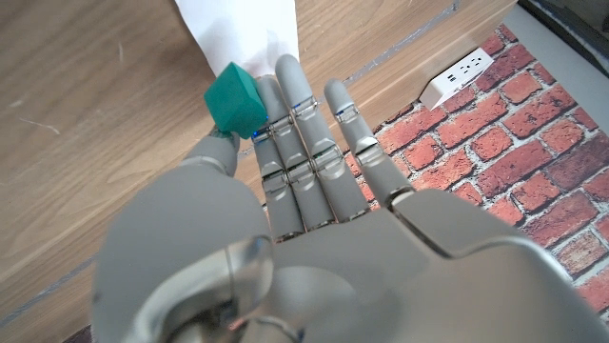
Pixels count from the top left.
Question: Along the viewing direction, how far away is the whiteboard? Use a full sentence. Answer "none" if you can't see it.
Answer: none

Question: Let me know the depth of point (335, 14). Use a full sentence.
Answer: Point (335, 14) is at a depth of 19.8 centimetres.

Question: Give the pixel coordinates of the paper. Answer "none" if you can't see it.
Answer: (243, 33)

